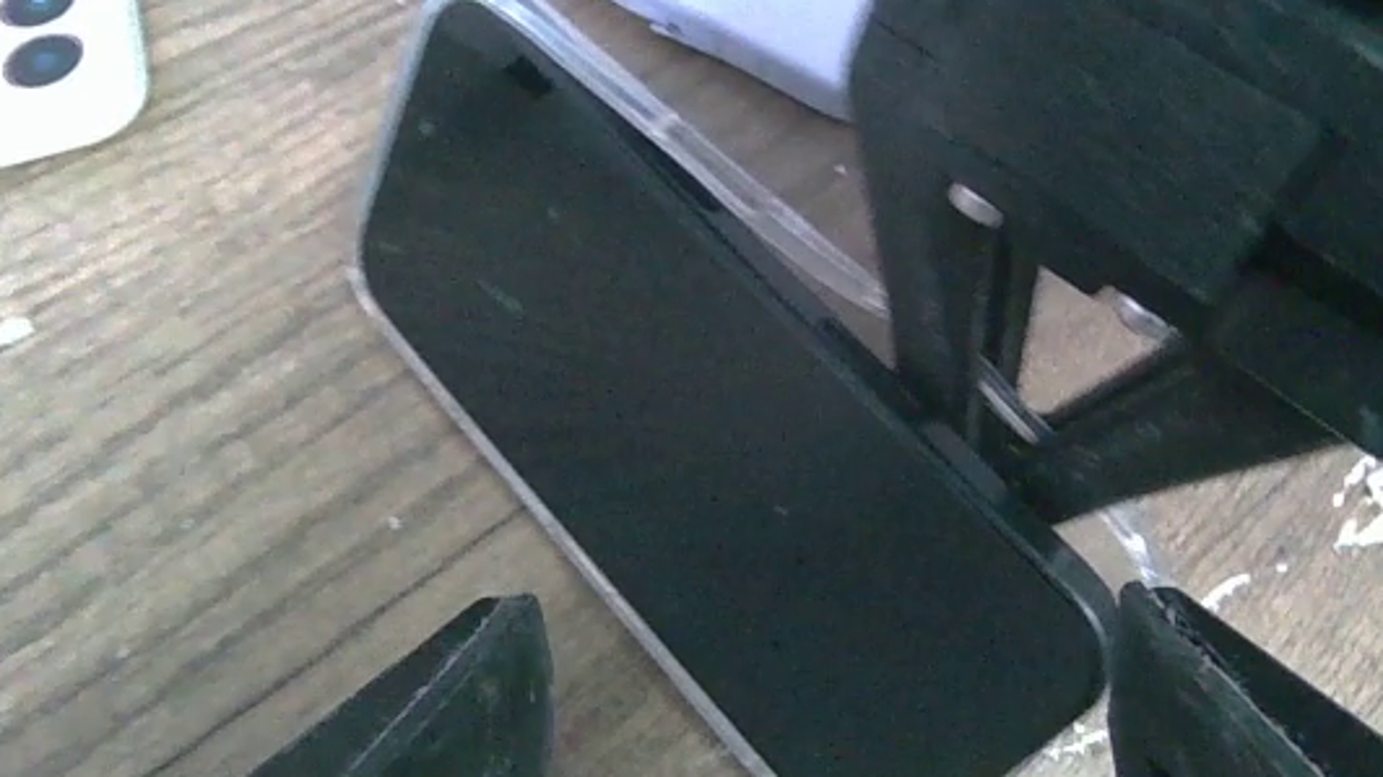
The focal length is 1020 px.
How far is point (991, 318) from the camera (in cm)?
14.4
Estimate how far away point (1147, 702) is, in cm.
8.3
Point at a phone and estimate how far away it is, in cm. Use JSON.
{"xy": [885, 637], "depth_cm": 14.5}
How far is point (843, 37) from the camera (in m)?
0.238
